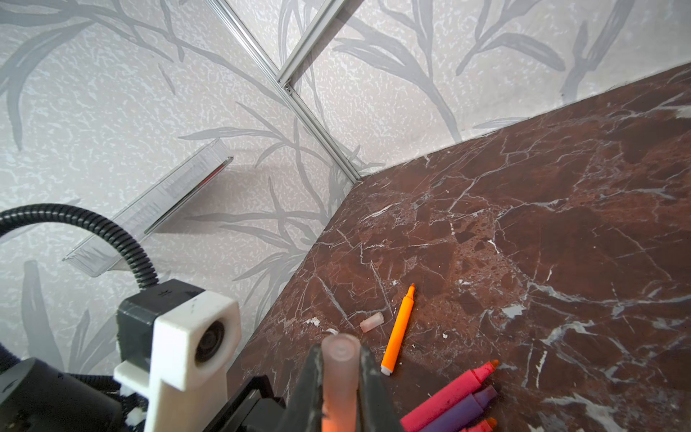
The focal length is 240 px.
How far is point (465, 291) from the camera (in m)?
0.313
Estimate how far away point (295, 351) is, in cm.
46.6
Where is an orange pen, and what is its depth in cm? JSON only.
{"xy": [406, 305], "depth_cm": 34.7}
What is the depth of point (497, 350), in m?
0.247
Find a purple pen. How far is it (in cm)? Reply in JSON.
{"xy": [469, 408], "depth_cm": 22.2}
